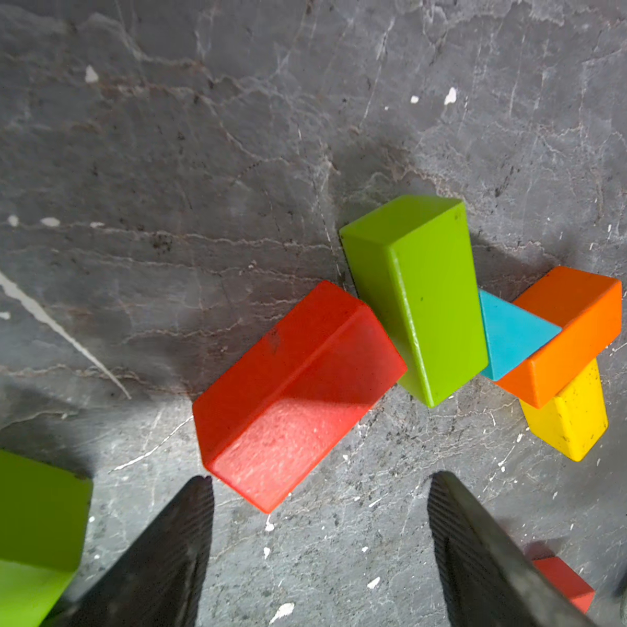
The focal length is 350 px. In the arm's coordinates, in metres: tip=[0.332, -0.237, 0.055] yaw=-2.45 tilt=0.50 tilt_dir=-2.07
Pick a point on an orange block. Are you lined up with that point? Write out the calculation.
Orange block: pixel (575, 297)
Spot straight below the gripper: (305, 475)
Error right in the image ≈ 0.133 m
Error up in the image ≈ 0.032 m
Image right, in the arm's axes = (cos(yaw), sin(yaw)) = (cos(-2.45), sin(-2.45)) = (-0.770, -0.638)
Image up, in the arm's axes = (-sin(yaw), cos(yaw)) = (0.638, -0.770)
Move = error right × image right + error up × image up = 0.133 × (-0.770, -0.638) + 0.032 × (0.638, -0.770) = (-0.082, -0.109) m
Goal = tip + move = (0.332, -0.237) + (-0.082, -0.109) = (0.250, -0.346) m
Length of the move = √((-0.082)² + (-0.109)²) = 0.136 m
Lined up (within 0.02 m)? 0.136 ≥ 0.02, so no
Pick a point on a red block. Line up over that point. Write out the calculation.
Red block: pixel (278, 410)
Spot straight below the gripper: (305, 475)
Error right in the image ≈ -0.008 m
Error up in the image ≈ 0.023 m
Image right, in the arm's axes = (cos(yaw), sin(yaw)) = (cos(-2.45), sin(-2.45)) = (-0.770, -0.638)
Image up, in the arm's axes = (-sin(yaw), cos(yaw)) = (0.638, -0.770)
Move = error right × image right + error up × image up = -0.008 × (-0.770, -0.638) + 0.023 × (0.638, -0.770) = (0.021, -0.013) m
Goal = tip + move = (0.332, -0.237) + (0.021, -0.013) = (0.353, -0.250) m
Length of the move = √(0.021² + (-0.013)²) = 0.025 m
Lined up before moving (within 0.02 m)? 0.025 ≥ 0.02, so no
